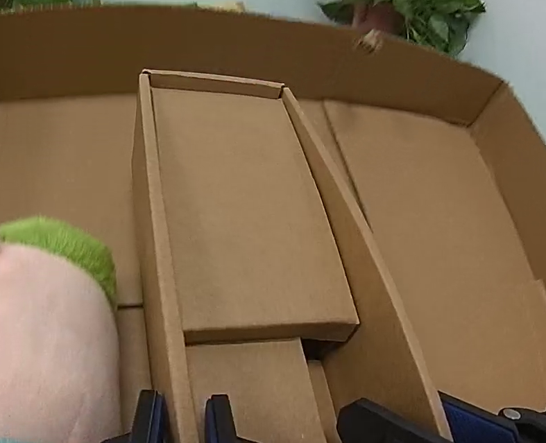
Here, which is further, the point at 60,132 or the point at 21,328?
the point at 60,132

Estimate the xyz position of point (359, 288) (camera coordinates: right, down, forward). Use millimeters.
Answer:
(36, 26, 171)

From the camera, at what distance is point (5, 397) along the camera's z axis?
0.292ft

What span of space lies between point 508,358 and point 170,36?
32.1 centimetres

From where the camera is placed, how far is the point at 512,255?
0.328m

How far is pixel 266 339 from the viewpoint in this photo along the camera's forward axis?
15.7 centimetres

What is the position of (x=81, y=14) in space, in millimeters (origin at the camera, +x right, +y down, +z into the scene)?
(-111, -136, 228)

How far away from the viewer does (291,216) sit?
0.615ft

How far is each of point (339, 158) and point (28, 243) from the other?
0.771ft

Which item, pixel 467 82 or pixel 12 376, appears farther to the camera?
pixel 467 82

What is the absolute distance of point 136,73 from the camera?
274mm

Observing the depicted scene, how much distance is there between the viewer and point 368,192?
0.304m

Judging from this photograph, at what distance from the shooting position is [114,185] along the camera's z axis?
0.237 m

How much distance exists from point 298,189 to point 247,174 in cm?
2.5

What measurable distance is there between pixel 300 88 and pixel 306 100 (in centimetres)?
1.3

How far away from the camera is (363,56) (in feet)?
1.037

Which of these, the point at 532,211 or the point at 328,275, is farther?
the point at 532,211

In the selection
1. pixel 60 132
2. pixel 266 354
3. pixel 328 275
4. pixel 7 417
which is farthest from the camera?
pixel 60 132

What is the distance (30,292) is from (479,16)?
110.6cm

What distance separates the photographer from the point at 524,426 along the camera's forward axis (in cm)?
12.2

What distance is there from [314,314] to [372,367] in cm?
3.1

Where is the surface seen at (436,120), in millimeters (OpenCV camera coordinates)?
(162, -101, 389)

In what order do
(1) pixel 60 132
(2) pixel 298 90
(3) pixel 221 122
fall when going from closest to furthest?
(3) pixel 221 122, (1) pixel 60 132, (2) pixel 298 90
